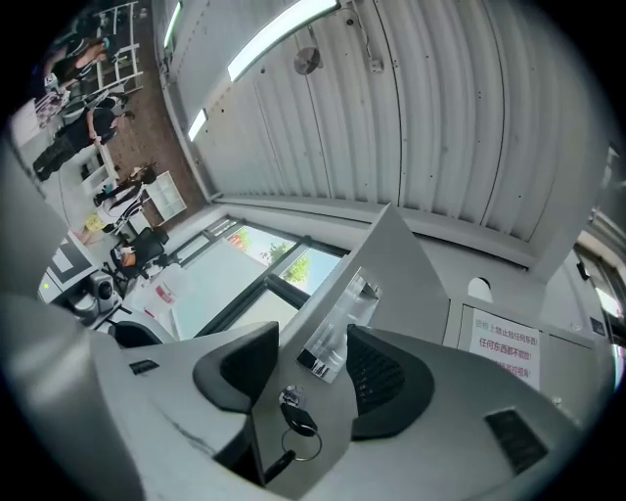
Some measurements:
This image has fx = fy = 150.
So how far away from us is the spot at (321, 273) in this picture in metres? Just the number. 1.4
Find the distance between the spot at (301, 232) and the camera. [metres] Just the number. 1.8
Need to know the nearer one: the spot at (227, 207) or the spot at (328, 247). spot at (328, 247)
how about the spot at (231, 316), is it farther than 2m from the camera No
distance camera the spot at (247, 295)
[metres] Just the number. 1.3
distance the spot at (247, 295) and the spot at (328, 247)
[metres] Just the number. 1.0
